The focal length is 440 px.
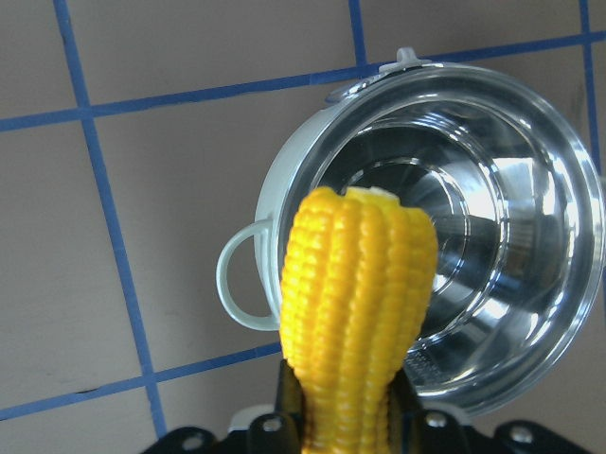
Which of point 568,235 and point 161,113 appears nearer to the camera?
point 568,235

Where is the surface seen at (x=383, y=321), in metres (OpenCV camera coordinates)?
(0.023, 0.028, 0.129)

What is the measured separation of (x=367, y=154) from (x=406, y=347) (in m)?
0.257

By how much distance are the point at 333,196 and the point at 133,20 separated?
1.032ft

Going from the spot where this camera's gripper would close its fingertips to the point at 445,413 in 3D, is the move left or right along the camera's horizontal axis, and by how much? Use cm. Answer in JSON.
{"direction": "right", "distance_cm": 2.5}

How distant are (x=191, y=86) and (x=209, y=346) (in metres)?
0.233

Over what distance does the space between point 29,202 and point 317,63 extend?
273mm

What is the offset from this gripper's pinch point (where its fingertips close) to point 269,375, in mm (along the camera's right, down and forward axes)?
(-48, 84, 256)

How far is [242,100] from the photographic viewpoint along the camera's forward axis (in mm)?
385

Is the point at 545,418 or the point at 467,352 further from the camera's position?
the point at 545,418

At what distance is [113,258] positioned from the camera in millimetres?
379

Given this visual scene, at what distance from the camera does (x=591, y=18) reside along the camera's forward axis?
44.1 centimetres

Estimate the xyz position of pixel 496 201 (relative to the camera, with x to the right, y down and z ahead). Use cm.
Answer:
(16.2, -2.1, 37.4)

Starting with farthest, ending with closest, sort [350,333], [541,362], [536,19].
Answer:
[536,19] → [541,362] → [350,333]

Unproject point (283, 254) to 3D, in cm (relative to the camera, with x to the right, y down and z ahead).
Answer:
(-1.5, 1.8, 27.1)

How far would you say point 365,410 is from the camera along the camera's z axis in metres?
0.132

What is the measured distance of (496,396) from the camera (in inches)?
12.20

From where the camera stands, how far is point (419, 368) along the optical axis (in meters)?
0.337

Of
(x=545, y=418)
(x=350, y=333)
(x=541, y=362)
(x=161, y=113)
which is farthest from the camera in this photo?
(x=545, y=418)

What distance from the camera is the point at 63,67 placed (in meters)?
0.356

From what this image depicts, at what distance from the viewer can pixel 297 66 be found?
1.283 ft

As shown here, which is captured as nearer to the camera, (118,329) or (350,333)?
(350,333)

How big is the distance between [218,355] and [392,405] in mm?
300

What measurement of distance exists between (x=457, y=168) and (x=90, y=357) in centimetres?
36.1

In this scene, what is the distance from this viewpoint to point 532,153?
0.324 metres

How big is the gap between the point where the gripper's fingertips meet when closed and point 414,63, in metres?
0.215

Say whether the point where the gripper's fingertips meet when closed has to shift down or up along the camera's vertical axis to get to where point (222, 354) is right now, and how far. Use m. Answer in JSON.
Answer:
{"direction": "down", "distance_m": 0.060}
